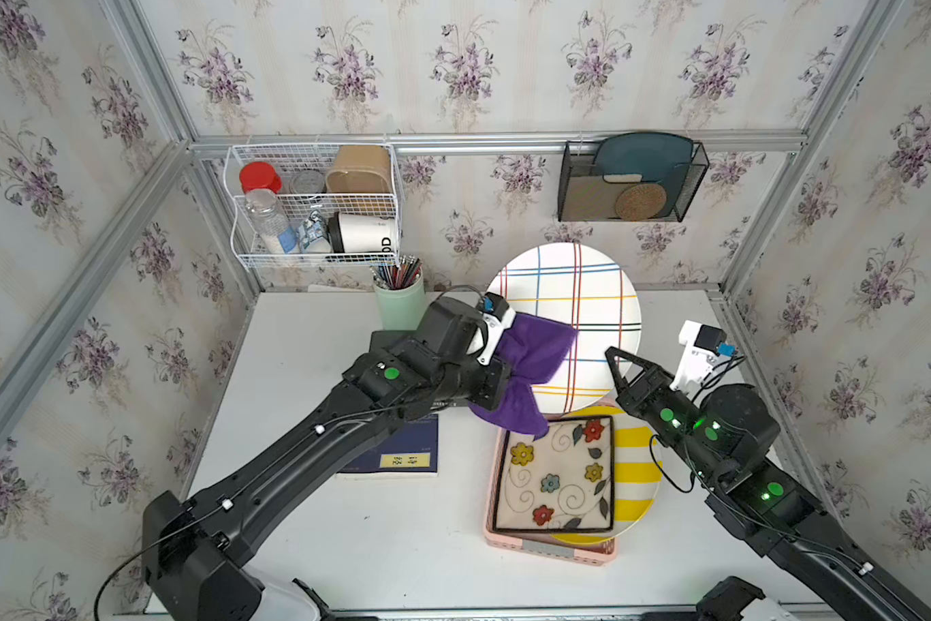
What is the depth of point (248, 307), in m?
1.241
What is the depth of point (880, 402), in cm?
84.1
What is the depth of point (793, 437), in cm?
102.9
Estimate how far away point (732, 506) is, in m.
0.524
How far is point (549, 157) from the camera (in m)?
1.025
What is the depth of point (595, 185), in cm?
95.2
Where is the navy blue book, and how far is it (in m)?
(410, 448), 0.952 m
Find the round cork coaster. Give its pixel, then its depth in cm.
(637, 201), 98.8 cm
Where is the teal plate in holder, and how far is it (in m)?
(656, 157), 0.939 m
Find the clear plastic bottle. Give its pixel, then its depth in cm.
(266, 224), 93.5 cm
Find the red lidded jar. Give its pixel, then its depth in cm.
(254, 176), 93.7 cm
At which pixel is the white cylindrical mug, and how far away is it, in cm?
(349, 233), 96.0 cm
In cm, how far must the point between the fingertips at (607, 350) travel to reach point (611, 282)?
9.6
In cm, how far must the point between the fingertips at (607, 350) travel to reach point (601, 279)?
10.1
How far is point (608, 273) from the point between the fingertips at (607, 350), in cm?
10.9
